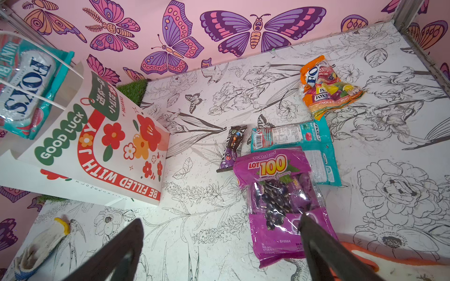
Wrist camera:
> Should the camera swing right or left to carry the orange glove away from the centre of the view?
Left.
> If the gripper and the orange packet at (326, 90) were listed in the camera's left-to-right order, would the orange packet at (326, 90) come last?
Yes.
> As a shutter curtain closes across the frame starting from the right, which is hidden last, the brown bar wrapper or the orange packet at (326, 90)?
The brown bar wrapper.
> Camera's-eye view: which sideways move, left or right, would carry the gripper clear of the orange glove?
Left.
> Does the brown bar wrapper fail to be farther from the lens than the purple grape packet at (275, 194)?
No.
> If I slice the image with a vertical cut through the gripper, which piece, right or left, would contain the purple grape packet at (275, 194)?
Right.
